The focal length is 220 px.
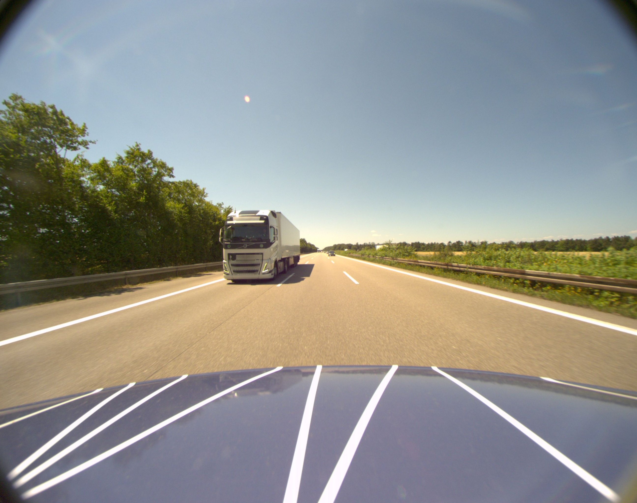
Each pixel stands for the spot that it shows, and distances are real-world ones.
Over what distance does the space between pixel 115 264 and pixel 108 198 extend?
4.13 m

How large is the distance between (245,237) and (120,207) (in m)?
8.74

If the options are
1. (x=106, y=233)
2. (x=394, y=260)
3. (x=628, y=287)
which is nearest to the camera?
(x=628, y=287)

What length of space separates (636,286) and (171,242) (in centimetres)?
2364

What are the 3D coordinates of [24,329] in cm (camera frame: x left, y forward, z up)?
(700, 531, -178)

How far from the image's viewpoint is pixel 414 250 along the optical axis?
65.8 feet

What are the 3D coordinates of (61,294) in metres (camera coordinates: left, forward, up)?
(11.96, 10.34, -1.87)

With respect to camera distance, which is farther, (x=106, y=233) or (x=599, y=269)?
(x=106, y=233)

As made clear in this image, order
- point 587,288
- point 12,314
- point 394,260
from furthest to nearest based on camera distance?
point 394,260 > point 12,314 > point 587,288

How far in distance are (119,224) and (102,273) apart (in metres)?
3.07

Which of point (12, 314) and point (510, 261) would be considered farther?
point (510, 261)

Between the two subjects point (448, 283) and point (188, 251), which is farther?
point (188, 251)

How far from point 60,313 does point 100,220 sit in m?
8.56

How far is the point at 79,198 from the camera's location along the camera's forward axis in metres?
11.3

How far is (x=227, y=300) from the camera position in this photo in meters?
7.85

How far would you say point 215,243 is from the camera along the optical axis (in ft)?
89.5

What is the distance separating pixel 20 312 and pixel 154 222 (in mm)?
11637

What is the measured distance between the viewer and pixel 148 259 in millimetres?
16050

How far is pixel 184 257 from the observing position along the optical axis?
20450 millimetres

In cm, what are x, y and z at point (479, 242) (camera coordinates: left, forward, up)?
(-815, 1144, 59)

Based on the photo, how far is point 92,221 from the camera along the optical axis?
12484 mm

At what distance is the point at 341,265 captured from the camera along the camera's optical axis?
2342 cm

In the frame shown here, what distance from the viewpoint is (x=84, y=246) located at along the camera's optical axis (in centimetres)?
1183
